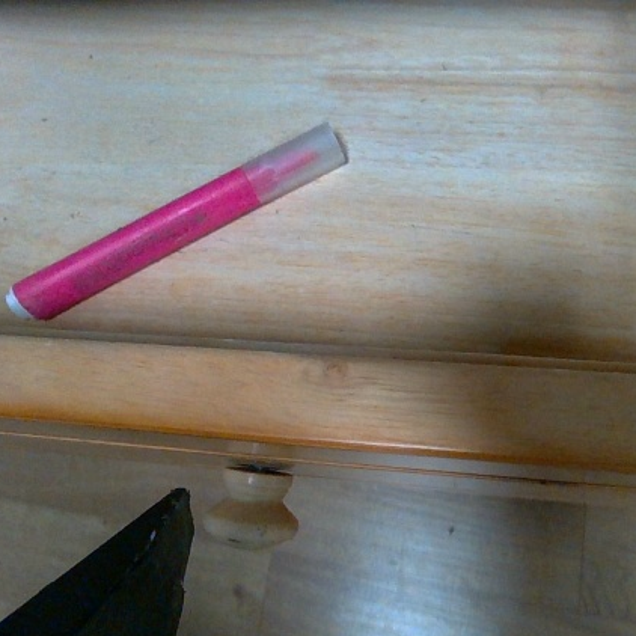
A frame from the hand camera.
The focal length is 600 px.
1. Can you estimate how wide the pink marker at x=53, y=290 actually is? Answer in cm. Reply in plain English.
The true width of the pink marker at x=53, y=290 is 1.5 centimetres.
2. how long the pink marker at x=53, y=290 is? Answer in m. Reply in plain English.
Physically, the pink marker at x=53, y=290 is about 0.127 metres in length.
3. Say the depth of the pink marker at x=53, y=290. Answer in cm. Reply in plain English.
The z-distance from the camera to the pink marker at x=53, y=290 is 20.3 centimetres.
